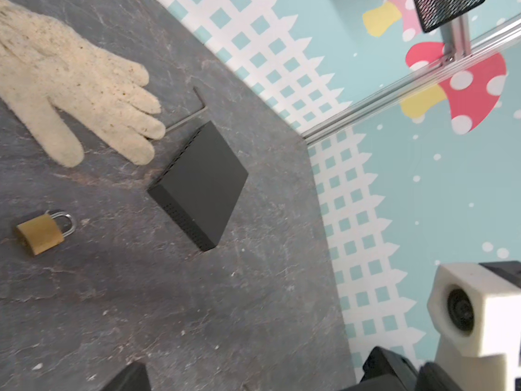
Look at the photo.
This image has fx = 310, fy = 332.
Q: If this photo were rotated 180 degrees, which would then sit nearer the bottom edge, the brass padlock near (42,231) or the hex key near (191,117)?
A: the hex key
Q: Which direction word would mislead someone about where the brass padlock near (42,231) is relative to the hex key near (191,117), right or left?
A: right
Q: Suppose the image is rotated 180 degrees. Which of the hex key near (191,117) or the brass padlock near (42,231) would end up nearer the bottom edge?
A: the hex key
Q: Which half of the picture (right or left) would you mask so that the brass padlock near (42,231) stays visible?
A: right
